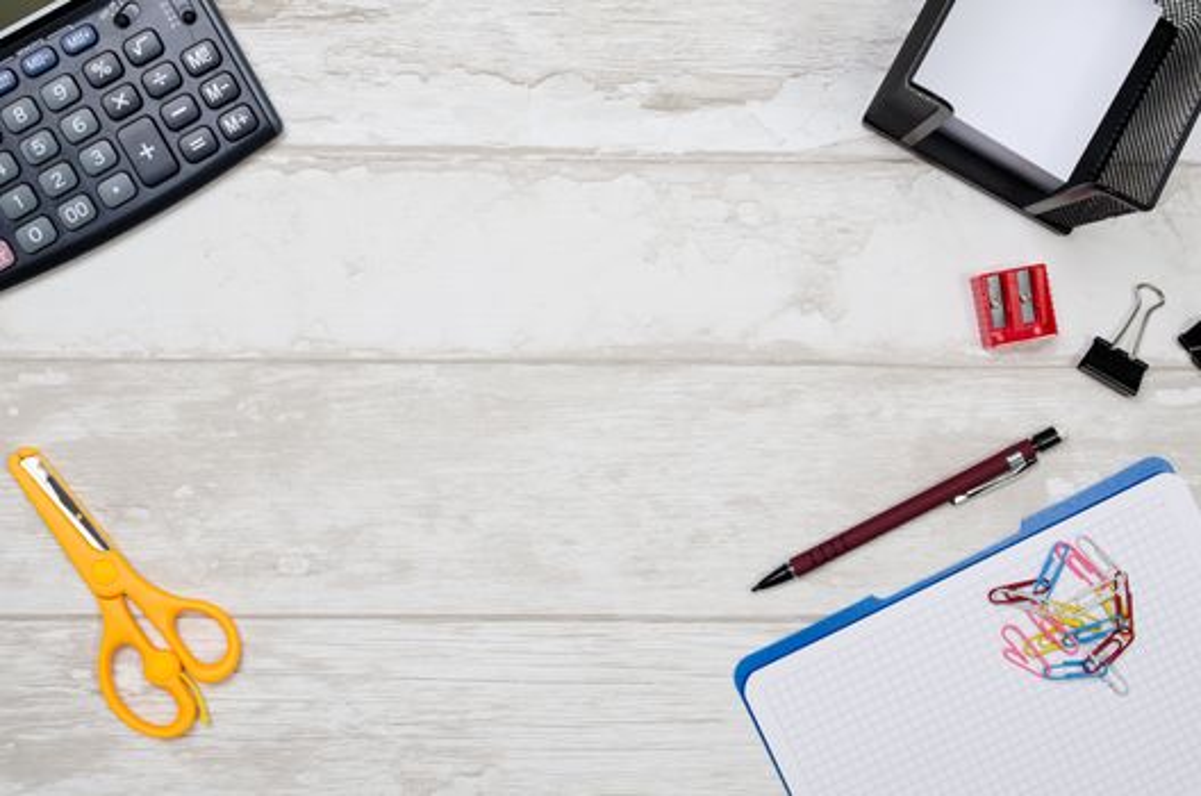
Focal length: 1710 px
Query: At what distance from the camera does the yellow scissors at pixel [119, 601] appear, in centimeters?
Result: About 68.7 centimeters
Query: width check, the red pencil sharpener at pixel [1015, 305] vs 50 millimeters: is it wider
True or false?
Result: False
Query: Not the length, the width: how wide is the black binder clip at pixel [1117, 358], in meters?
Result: About 0.023 meters
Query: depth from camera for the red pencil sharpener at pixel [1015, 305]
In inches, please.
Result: About 27.5 inches
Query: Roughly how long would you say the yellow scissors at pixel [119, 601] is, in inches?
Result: About 5.2 inches
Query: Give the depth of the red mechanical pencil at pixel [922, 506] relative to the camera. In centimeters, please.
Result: About 69.7 centimeters
